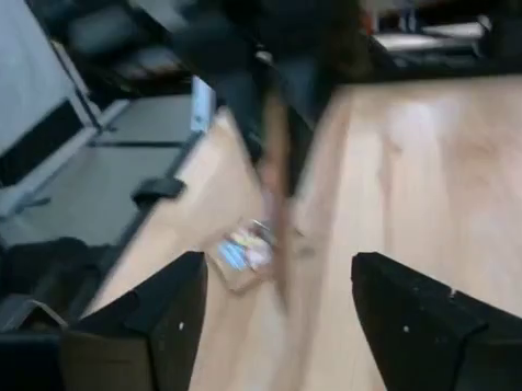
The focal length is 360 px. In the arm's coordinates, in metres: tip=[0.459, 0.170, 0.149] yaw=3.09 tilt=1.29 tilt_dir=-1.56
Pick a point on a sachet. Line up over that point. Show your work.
Sachet: pixel (242, 254)
Where the gripper would land: below the image
Offset right in the image ≈ -0.043 m
Offset up in the image ≈ 0.134 m
Image right, in the arm's axes = (cos(yaw), sin(yaw)) = (cos(3.09), sin(3.09)) = (-0.999, 0.052)
Image up, in the arm's axes = (-sin(yaw), cos(yaw)) = (-0.052, -0.999)
Move = offset right × image right + offset up × image up = -0.043 × (-0.999, 0.052) + 0.134 × (-0.052, -0.999) = (0.036, -0.136) m
New position = tip + move = (0.459, 0.170) + (0.036, -0.136) = (0.495, 0.034) m
Distance to move = √(0.036² + (-0.136)²) = 0.141 m
Already lined up (within 0.02 m)? 0.141 ≥ 0.02, so no
